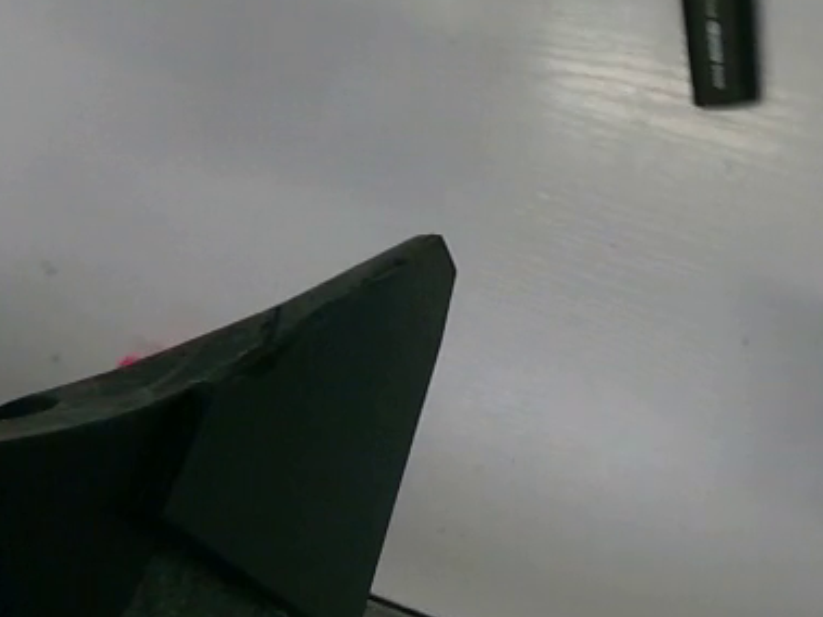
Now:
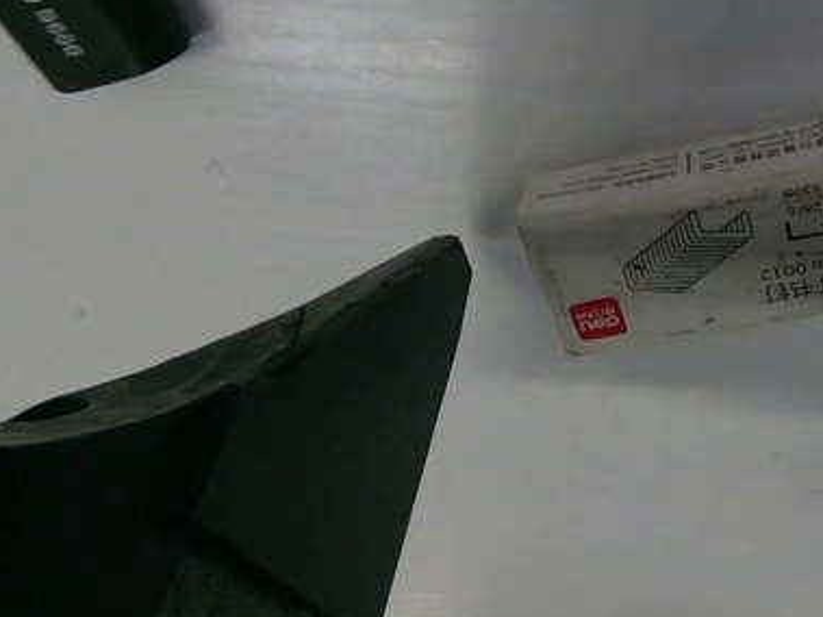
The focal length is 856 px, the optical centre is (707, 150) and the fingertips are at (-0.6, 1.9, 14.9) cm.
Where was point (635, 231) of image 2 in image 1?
out of view
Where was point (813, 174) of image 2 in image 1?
out of view
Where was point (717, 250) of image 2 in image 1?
out of view
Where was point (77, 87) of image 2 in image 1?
[706, 104]
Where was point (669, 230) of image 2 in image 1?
out of view
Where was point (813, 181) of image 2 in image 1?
out of view
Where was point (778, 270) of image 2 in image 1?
out of view
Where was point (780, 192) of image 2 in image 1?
out of view
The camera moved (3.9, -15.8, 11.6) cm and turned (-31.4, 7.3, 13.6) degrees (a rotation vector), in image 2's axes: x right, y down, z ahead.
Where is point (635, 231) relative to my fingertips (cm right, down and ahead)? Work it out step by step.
Match in image 1: out of view, so can't triangulate
Depth by eye: about 13.7 cm
Right of the camera = (x - centre x) * depth / focal length = (635 - 707) * 13.7 / 856 = -1.2 cm
Down from the camera = (y - centre y) * depth / focal length = (231 - 150) * 13.7 / 856 = 1.3 cm
From the fingertips = (right, down, depth) - fingertips = (-1.2, 1.3, 13.7) - (-0.6, 1.9, 14.9) = (-0.6, -0.6, -1.2) cm
Between the fingers? maybe
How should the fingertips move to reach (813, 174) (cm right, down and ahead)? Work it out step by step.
Match in image 1: out of view, so can't triangulate
Depth by eye: about 13.2 cm
Right of the camera = (x - centre x) * depth / focal length = (813 - 707) * 13.2 / 856 = 1.6 cm
Down from the camera = (y - centre y) * depth / focal length = (174 - 150) * 13.2 / 856 = 0.4 cm
From the fingertips = (right, down, depth) - fingertips = (1.6, 0.4, 13.2) - (-0.6, 1.9, 14.9) = (2.2, -1.5, -1.7) cm
Between the fingers? no
